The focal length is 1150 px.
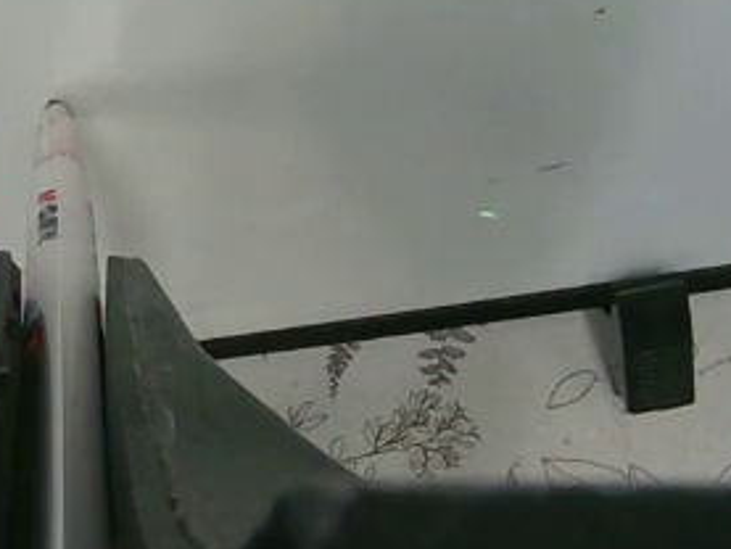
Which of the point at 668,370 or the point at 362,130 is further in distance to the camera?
the point at 668,370

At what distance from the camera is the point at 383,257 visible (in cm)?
23.7

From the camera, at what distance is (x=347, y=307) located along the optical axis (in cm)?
24.4

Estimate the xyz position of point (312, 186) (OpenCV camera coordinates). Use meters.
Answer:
(-0.010, -0.017, 0.223)

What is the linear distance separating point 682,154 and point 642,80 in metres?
0.019

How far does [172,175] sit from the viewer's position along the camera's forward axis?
218 mm

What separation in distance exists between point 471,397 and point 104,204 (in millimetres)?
96

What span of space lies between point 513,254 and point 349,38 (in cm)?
6.0

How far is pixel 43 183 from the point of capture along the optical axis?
0.569ft

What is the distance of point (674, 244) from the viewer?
0.243m

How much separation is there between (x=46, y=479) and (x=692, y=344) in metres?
0.198

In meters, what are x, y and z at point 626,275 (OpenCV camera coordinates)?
(0.050, -0.001, 0.247)

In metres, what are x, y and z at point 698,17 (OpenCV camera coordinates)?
(0.055, -0.045, 0.211)

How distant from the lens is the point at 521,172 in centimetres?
22.8

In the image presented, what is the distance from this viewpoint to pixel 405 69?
21.0cm

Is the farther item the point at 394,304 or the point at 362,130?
the point at 394,304

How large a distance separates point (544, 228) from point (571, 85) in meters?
0.032

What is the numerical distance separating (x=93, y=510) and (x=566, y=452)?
0.595 ft

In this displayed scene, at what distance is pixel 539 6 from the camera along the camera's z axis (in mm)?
205

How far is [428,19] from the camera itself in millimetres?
204
